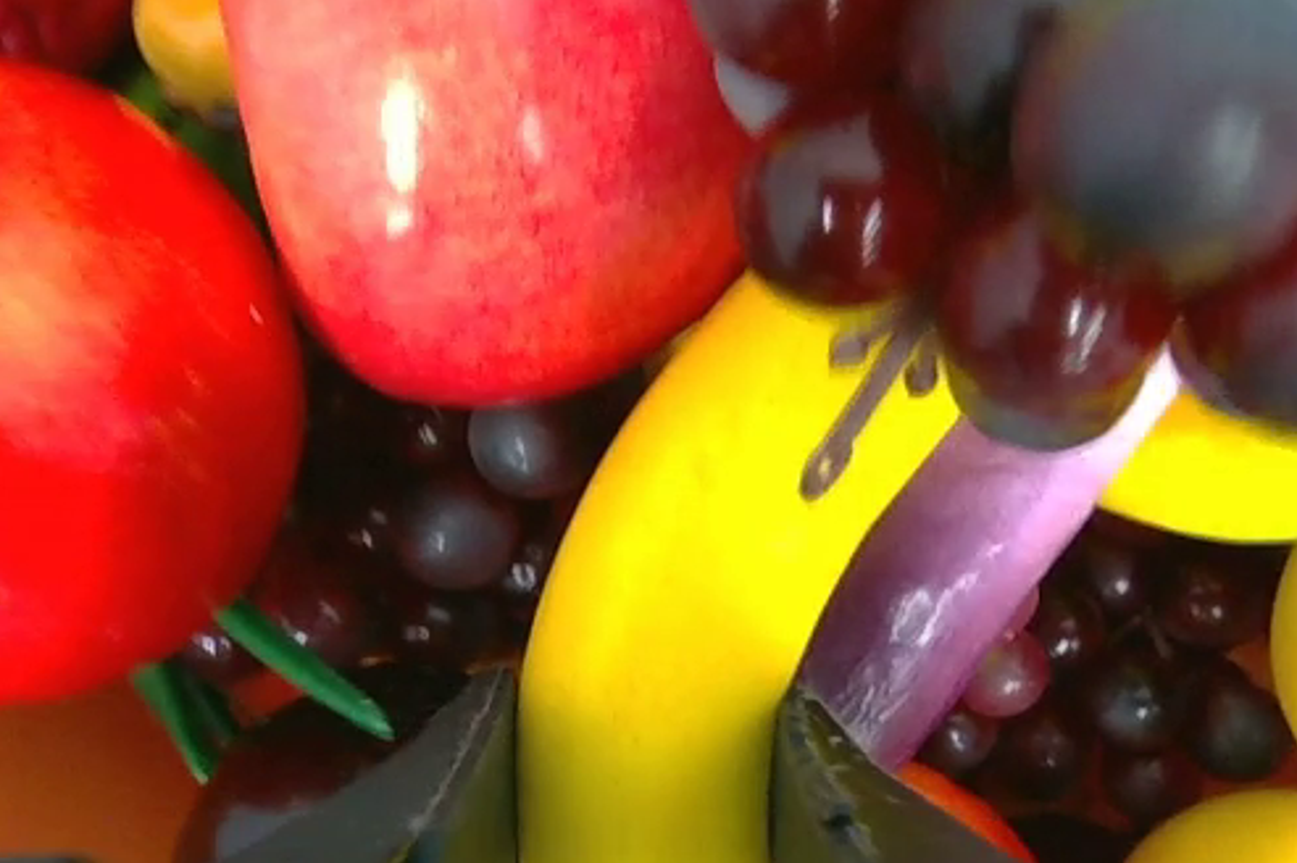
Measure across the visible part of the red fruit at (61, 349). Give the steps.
Actual span ~ 7.1 cm
Opposite edges: (61, 74), (61, 693)
Apparent span = 693 - 74 = 619 px
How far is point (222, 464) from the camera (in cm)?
12.0
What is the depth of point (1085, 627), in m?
0.20
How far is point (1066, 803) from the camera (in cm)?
22.0
